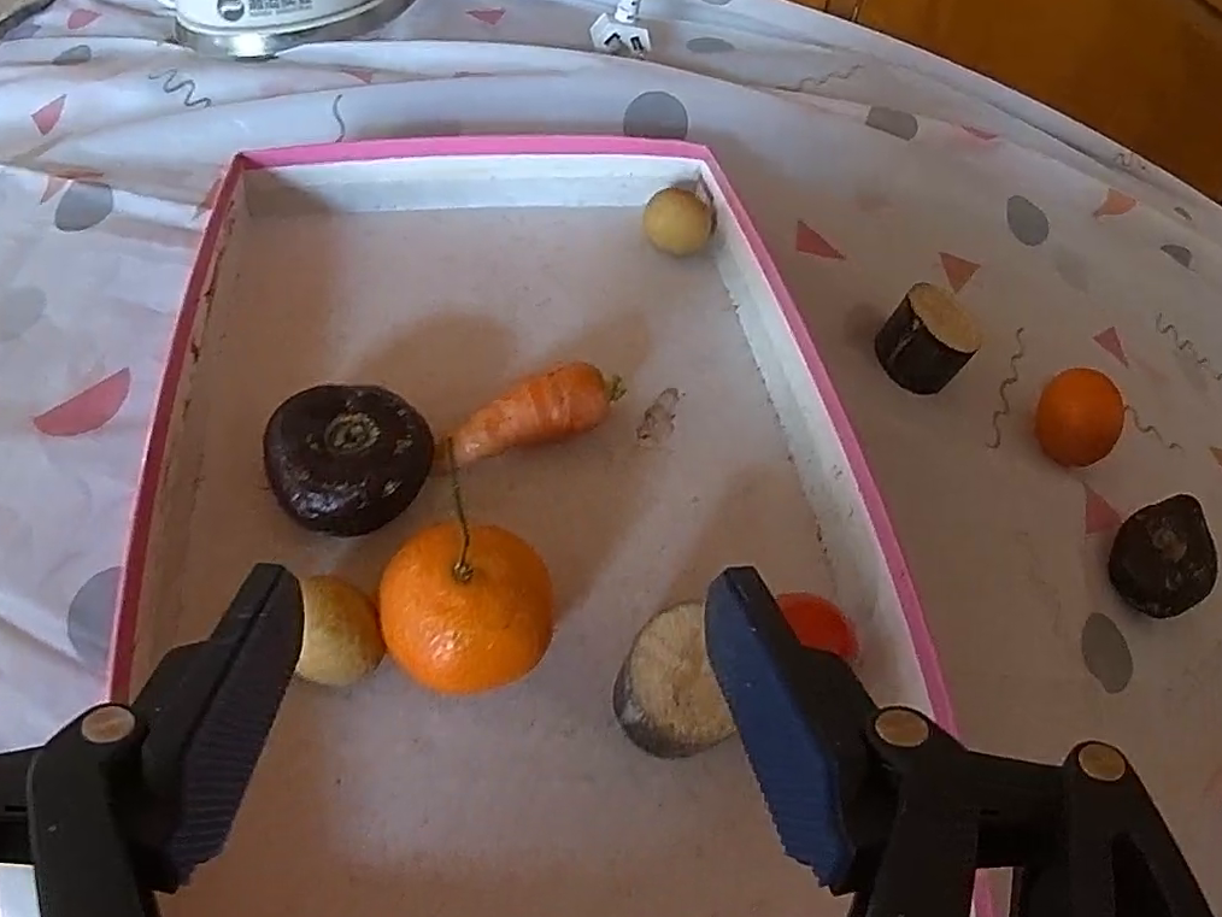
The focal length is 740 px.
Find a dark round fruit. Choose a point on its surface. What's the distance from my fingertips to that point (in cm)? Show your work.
Where the fingertips would meet: at (500, 572), depth ≈ 13.1 cm
Dark round fruit: at (348, 456), depth ≈ 18.7 cm
Forward = object depth - fingertip depth = 18.7 - 13.1 = 5.6 cm
Right of the fingertips ≈ -3.9 cm
Down from the fingertips ≈ -1.5 cm
Distance = √(forward² + right² + down²) = √(5.6² + (-3.9)² + (-1.5)²) = 7.0 cm
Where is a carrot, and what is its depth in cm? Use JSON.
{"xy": [532, 411], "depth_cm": 20.8}
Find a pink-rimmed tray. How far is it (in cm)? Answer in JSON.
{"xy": [771, 310], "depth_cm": 23.4}
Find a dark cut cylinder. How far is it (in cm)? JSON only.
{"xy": [927, 338], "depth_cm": 23.7}
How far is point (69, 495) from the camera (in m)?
0.199
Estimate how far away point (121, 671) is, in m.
0.142
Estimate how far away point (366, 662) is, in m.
0.160
